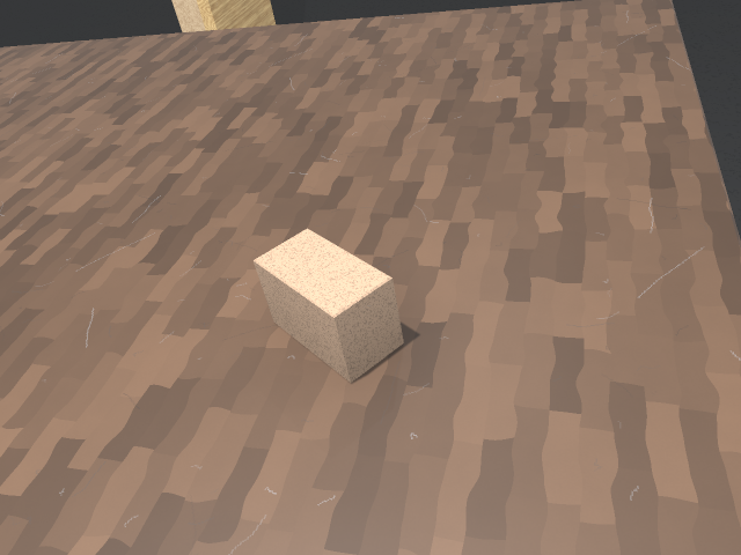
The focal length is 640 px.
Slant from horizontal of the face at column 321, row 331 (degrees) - 90 degrees
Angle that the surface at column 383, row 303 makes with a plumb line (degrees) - 0 degrees
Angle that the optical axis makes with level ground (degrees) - 38 degrees
